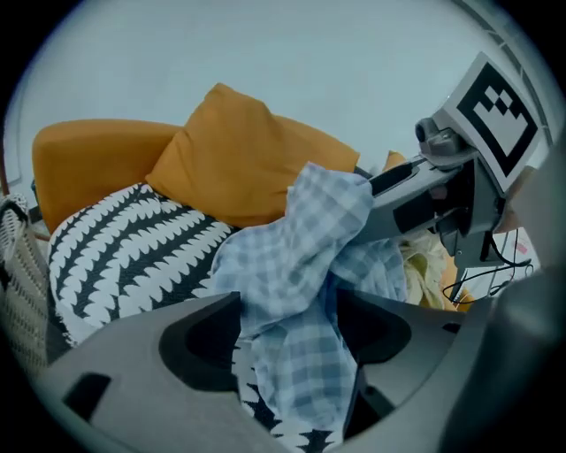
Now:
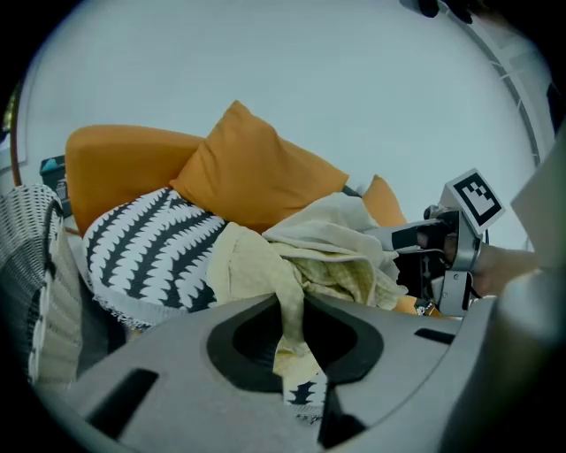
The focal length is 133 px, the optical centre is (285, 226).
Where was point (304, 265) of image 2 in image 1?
moved
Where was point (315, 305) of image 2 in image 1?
on the gripper
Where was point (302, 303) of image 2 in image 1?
on the gripper
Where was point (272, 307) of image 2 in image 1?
on the gripper
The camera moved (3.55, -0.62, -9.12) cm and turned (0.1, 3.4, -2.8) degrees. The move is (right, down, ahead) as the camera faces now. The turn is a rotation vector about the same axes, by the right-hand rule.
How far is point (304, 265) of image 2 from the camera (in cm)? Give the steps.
In image 1: it moved, so can't triangulate
Depth by eye ≈ 10.6 cm
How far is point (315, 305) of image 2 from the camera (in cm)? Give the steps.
In image 1: it moves with the camera, so can't triangulate
Depth by eye ≈ 7.8 cm
